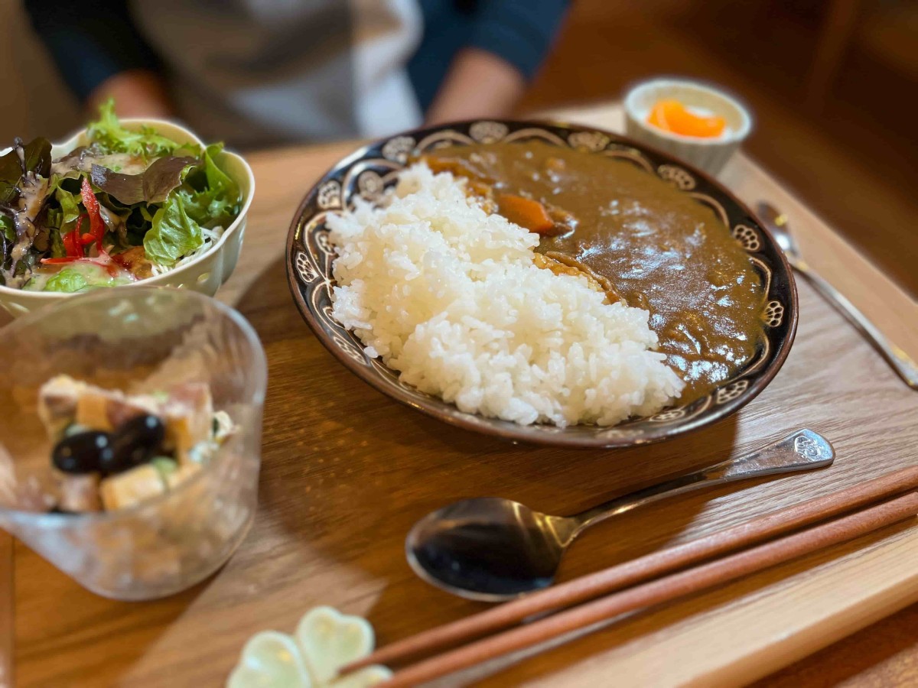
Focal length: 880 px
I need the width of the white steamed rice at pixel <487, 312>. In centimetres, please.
Approximately 8.1cm.
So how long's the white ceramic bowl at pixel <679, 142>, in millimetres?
I'd put the white ceramic bowl at pixel <679, 142> at 76mm.
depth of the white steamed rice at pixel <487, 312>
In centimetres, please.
Roughly 38.4cm.
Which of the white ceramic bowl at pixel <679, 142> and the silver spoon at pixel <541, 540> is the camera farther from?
It's the white ceramic bowl.
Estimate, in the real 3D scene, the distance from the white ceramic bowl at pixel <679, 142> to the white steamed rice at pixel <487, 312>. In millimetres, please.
Straight line: 203mm.
